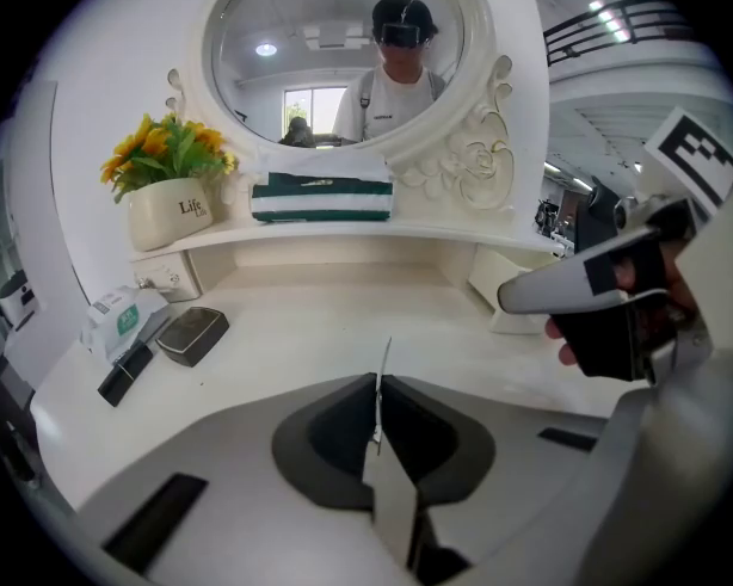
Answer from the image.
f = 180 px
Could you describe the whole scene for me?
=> A gripper is held over a white vanity table with an ornate mirror. A pot of yellow-orange flowers and a green and white pack sit on the raised shelf, while a dark case and a white packet lie on the left of the tabletop. The mirror reflects a person in a cap and white T-shirt.
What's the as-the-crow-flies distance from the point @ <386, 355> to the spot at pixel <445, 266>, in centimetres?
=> 19.2
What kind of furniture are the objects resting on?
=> They are on a white dressing table with a raised shelf and an ornate mirror.
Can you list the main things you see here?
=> Flower pot, mirror, tissue pack, dark case, white packet, gripper
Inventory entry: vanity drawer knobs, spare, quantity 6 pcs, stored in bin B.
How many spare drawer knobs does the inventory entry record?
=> 6 pcs
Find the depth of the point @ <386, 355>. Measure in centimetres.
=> 15.1
